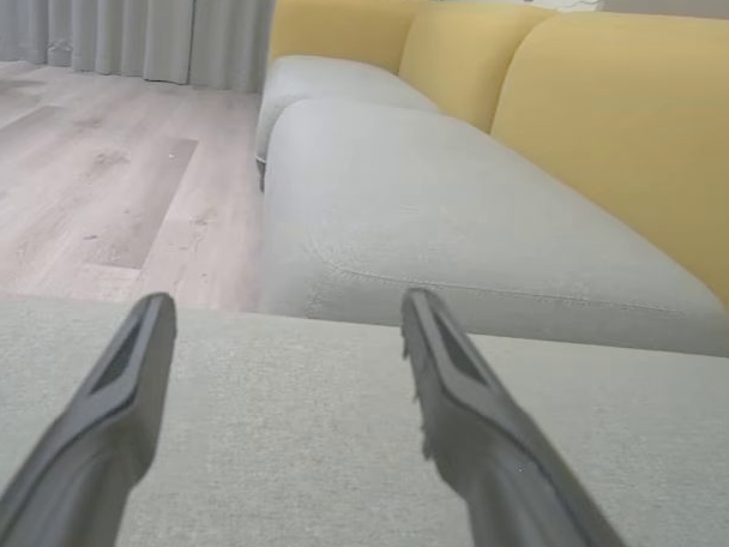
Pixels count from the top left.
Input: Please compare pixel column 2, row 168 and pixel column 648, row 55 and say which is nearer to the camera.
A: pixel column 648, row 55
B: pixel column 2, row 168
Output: A
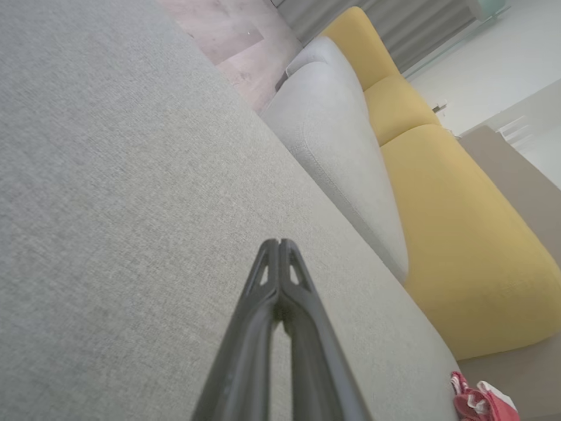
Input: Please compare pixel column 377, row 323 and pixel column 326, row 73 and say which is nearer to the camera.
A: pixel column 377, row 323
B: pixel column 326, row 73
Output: A
